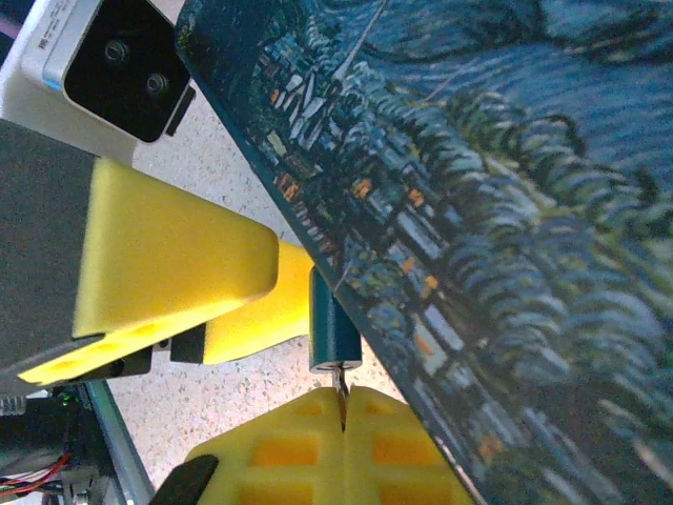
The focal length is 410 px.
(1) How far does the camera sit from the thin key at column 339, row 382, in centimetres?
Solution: 9.2 centimetres or so.
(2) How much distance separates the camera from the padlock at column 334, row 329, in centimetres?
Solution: Approximately 8.8 centimetres.
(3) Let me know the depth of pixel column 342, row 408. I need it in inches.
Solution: Pixel column 342, row 408 sits about 3.1 inches away.
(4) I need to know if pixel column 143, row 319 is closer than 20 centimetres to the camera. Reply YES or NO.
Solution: YES.
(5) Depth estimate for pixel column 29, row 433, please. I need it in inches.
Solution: About 13.5 inches from the camera.
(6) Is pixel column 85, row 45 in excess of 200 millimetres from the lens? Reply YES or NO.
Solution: NO.
